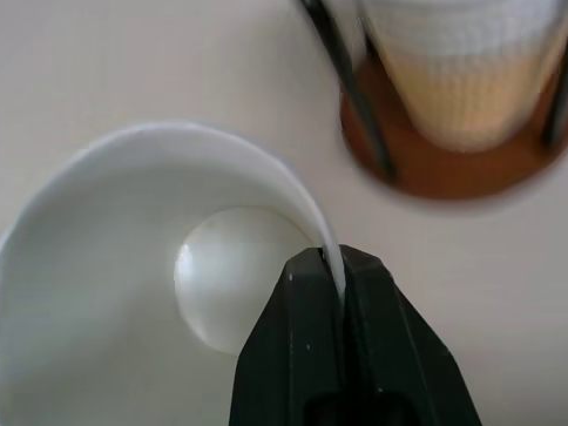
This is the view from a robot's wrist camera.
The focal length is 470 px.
Which is nearest the camera out of the surface at x=28, y=400 and the surface at x=261, y=223? The surface at x=28, y=400.
Which is nearest the camera out of the surface at x=9, y=290 and the surface at x=156, y=302? The surface at x=9, y=290.
Which is nearest the camera out of the surface at x=462, y=386 and the surface at x=520, y=223? The surface at x=462, y=386.
Let me know the depth of the surface at x=525, y=197. 0.190 meters.
What is the direct line distance between the surface at x=525, y=197 and the surface at x=9, y=290? 0.184 meters.
I'm wondering how far the surface at x=462, y=386 is from the surface at x=520, y=223. 0.148 meters.
Based on this photo, what's the distance between the surface at x=261, y=223 and the surface at x=28, y=400? 0.076 meters.
